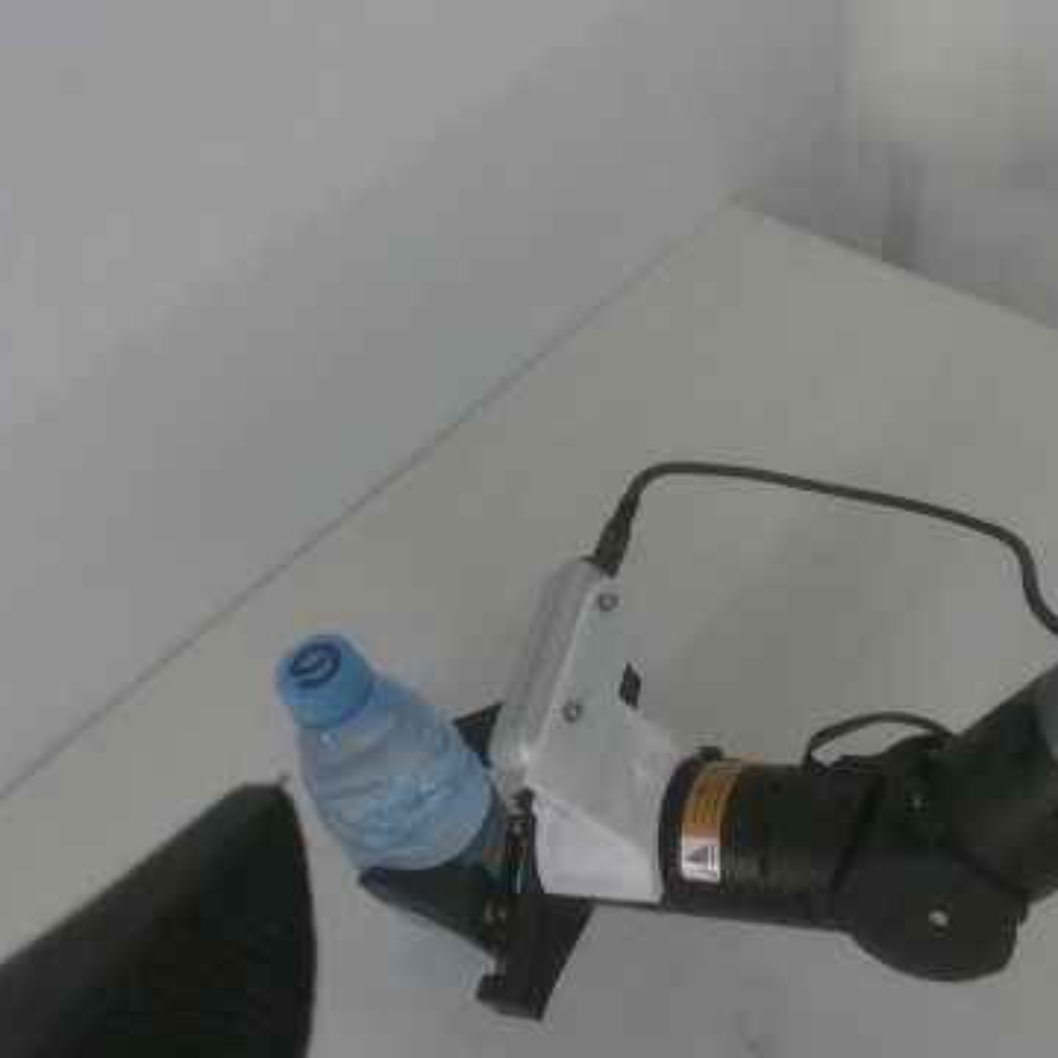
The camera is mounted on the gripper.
[request] In the real world, how wide is the bottle?
(A) 1.1 in
(B) 4.8 in
(C) 2.3 in
[reply] C
[request] Next: overall length of the bottle.
(A) 1.9 in
(B) 3.9 in
(C) 0.9 in
(D) 0.5 in
[reply] B
